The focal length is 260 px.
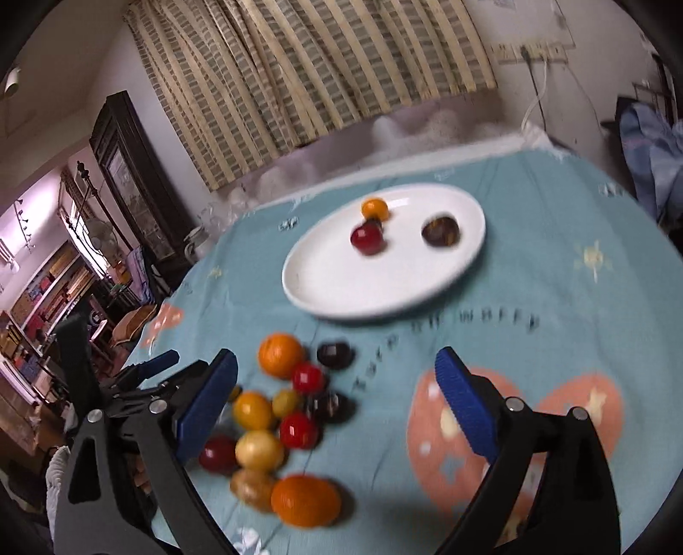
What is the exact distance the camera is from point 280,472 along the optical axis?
0.16 m

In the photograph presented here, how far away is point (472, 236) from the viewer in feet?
0.82

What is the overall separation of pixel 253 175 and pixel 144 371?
124.3cm

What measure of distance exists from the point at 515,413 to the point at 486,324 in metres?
0.14

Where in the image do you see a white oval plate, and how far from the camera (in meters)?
(342, 290), 0.304 meters

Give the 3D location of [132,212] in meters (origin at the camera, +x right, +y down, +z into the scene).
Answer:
(-1.504, -0.484, 1.425)

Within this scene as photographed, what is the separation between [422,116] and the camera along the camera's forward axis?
854 mm

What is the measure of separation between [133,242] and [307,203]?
191.6 centimetres

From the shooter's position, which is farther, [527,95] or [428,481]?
[527,95]

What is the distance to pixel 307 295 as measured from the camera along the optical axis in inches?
12.17

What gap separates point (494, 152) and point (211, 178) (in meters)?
1.34

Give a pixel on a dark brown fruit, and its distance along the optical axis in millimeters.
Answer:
(441, 231), 269 millimeters

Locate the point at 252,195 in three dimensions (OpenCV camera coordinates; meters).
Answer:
(-0.477, -0.463, 1.348)

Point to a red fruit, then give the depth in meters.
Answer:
(366, 238), 0.313 meters

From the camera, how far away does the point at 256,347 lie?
0.973ft

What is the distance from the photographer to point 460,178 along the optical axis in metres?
0.39

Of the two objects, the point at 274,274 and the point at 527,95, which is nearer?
the point at 274,274

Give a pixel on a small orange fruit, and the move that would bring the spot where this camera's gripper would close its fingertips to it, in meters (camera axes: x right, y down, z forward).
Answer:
(374, 208), offset (0.051, -0.138, 0.237)

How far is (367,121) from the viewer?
0.94 metres

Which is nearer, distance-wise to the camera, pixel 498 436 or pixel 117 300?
pixel 498 436

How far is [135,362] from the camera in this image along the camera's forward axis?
394mm
